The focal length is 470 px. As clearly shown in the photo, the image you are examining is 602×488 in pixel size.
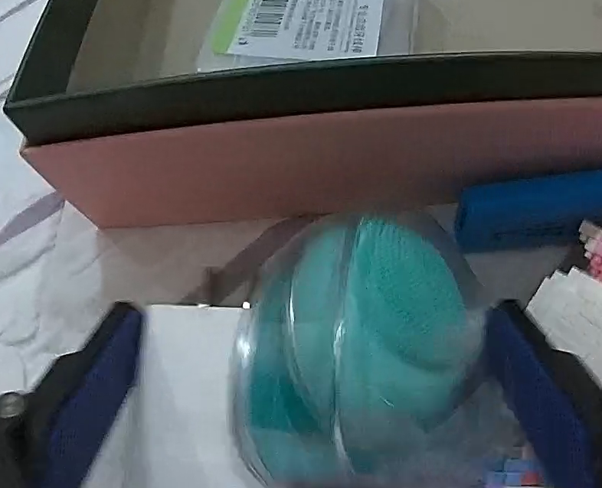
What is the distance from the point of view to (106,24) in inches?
5.17

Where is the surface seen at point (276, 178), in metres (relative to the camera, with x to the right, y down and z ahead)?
(-0.006, -0.016, 0.116)

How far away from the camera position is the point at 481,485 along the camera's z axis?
90 mm

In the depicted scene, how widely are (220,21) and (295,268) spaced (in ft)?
0.251

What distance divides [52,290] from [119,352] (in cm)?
5.3

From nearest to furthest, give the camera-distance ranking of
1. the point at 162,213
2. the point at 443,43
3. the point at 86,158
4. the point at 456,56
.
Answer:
the point at 456,56
the point at 86,158
the point at 162,213
the point at 443,43

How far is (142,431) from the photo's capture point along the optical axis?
0.325ft

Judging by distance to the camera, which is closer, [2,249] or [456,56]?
[456,56]

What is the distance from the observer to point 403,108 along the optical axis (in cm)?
9.4

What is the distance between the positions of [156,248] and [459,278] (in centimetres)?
8.6

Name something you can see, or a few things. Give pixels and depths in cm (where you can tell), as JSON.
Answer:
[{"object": "white card", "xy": [201, 432], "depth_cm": 9.7}, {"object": "blue case", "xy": [600, 203], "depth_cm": 11.1}, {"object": "clear round case", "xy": [362, 356]}]

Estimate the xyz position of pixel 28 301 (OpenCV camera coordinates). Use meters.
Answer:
(-0.086, 0.021, 0.132)

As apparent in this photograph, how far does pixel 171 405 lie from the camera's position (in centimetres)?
10.1

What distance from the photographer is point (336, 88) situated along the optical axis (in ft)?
0.295

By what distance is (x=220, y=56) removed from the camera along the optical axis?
0.117m

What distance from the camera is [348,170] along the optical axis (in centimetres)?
11.4

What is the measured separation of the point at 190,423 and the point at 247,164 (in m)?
0.061

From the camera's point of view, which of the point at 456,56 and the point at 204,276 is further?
the point at 204,276
